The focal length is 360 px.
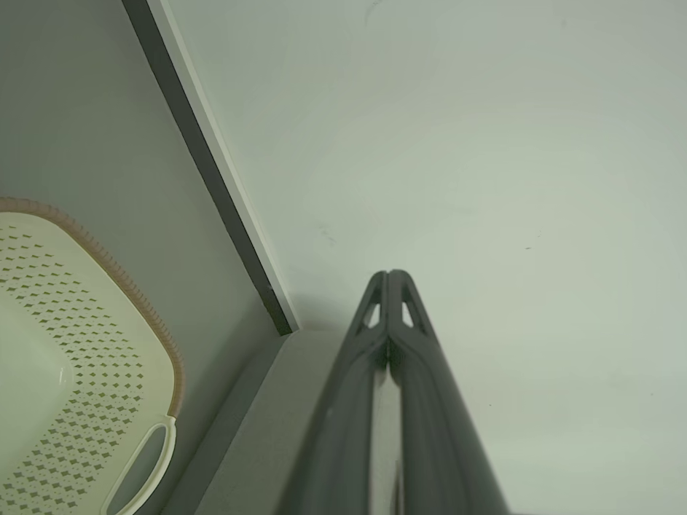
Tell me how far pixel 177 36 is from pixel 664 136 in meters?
0.635

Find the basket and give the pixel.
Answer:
(62,299)

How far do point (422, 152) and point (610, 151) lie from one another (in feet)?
0.763

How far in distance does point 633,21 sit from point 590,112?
0.097 metres

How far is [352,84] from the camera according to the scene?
45.0 centimetres

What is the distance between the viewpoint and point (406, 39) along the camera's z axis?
15.94 inches

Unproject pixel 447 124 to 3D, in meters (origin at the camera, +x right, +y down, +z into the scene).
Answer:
(0.133, -0.171, 0.443)

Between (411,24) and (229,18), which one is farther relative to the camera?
(229,18)

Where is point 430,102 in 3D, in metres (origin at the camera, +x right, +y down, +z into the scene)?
(0.108, -0.196, 0.435)

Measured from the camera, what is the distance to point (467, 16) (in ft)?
1.220

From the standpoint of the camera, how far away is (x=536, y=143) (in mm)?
420

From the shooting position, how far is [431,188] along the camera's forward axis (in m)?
0.496

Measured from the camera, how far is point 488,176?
1.516 feet

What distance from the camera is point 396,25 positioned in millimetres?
402

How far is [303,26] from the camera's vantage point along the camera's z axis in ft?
1.482

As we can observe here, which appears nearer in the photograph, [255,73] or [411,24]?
[411,24]
